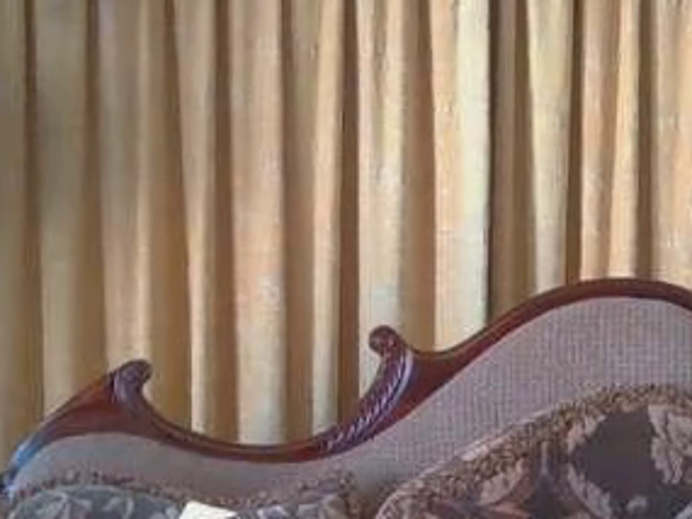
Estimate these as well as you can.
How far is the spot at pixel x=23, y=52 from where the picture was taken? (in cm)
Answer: About 272.8 cm
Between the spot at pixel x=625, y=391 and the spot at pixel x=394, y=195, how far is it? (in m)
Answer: About 1.005 m
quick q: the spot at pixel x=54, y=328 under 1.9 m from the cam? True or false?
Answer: False
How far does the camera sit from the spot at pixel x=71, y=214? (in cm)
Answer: About 270.5 cm
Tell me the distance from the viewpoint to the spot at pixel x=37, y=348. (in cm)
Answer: About 271.0 cm
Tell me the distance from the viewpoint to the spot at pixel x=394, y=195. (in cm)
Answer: About 259.8 cm
